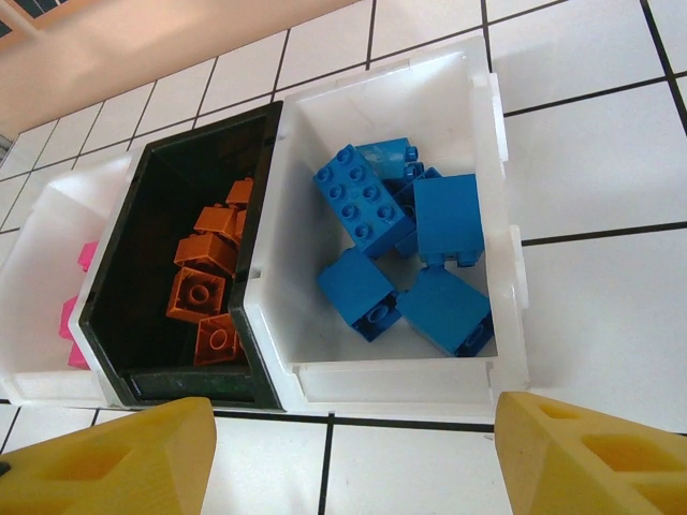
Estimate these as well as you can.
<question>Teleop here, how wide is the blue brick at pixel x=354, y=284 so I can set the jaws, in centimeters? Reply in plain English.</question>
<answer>The blue brick at pixel x=354, y=284 is roughly 3.1 cm across.</answer>
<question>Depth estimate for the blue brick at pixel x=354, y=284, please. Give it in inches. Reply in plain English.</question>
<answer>From the lens, the blue brick at pixel x=354, y=284 is about 9.1 in away.</answer>
